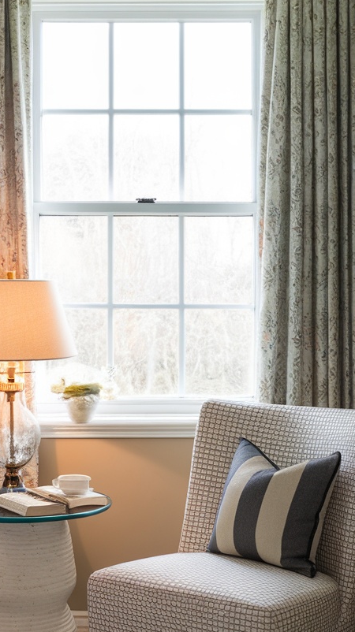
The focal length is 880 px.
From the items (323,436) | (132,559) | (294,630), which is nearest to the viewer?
(294,630)

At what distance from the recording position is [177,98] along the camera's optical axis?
3481 mm

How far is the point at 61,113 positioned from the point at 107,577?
1.85 m

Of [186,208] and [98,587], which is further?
[186,208]

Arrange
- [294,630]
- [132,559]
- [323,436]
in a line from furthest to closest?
1. [132,559]
2. [323,436]
3. [294,630]

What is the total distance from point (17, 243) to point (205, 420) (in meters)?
0.93

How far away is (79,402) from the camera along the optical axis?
10.6 feet

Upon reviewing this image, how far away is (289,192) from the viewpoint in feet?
10.5

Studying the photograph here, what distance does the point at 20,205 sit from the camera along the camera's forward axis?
124 inches

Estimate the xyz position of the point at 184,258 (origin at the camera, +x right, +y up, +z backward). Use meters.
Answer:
(0.03, 0.22, -3.45)

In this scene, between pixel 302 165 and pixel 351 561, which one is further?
pixel 302 165

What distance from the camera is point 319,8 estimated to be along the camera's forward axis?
320 centimetres

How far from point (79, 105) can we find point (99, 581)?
6.18 ft

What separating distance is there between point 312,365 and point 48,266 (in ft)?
3.59

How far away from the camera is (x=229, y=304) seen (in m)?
3.44

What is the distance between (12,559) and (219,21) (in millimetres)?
2171

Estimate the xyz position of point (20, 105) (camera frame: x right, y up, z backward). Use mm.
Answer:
(-561, 745, -3169)

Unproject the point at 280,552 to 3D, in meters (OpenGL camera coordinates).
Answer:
(0.30, -0.69, -2.53)

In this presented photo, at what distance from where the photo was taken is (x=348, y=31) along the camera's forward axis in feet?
10.5

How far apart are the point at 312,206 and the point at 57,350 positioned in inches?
42.2

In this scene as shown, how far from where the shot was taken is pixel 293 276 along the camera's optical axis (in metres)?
3.14

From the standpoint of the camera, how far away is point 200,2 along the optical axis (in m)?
3.44
